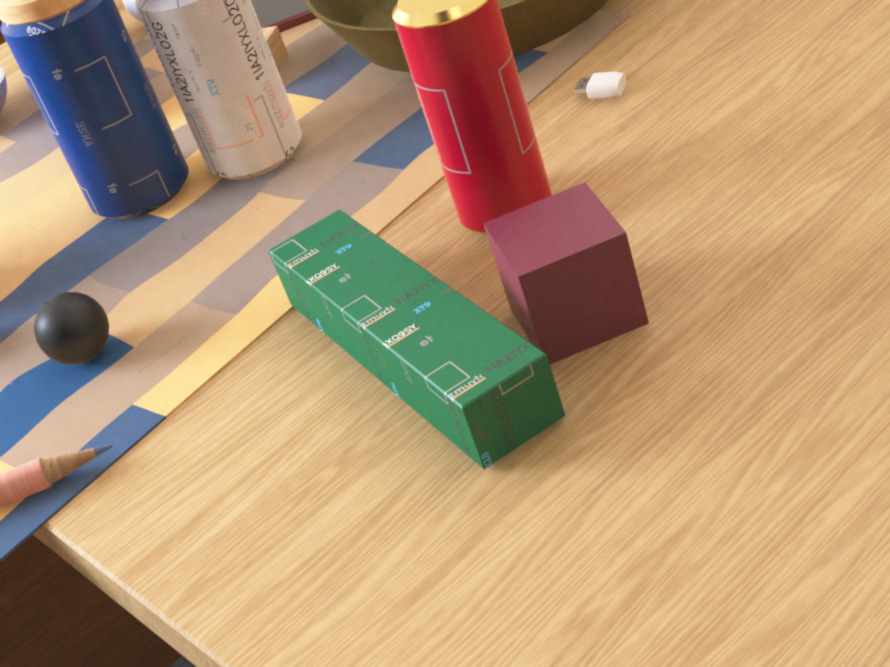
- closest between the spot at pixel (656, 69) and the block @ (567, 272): block @ (567, 272)
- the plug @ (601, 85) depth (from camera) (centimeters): 88.2
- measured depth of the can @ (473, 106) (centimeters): 75.1
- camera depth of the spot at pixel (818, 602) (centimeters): 54.7
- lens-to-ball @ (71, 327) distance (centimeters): 78.9
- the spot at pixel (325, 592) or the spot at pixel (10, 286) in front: spot at pixel (325, 592)
